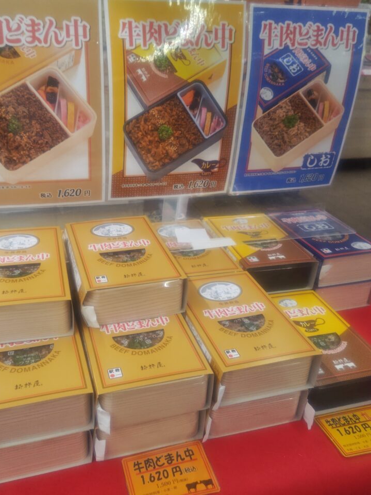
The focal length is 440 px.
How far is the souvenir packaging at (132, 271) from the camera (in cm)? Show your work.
Endpoints: (76, 292), (184, 273)
Physical span ~ 16.1 cm
Span in the image = sqrt((184 - 76)**2 + (292 - 273)**2) = 110 px
Distance = focal length * physical span / span in the image = 440 * 16.1 / 110 = 64.4 cm
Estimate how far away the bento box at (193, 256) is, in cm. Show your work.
Endpoints: (152, 224), (241, 269)
Physical span ~ 17.7 cm
Span in the image = sqrt((241 - 152)**2 + (269 - 224)**2) = 100 px
Distance = focal length * physical span / span in the image = 440 * 17.7 / 100 = 77.9 cm
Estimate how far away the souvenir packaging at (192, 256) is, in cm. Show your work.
Endpoints: (152, 224), (241, 269)
Physical span ~ 17.7 cm
Span in the image = sqrt((241 - 152)**2 + (269 - 224)**2) = 100 px
Distance = focal length * physical span / span in the image = 440 * 17.7 / 100 = 77.9 cm
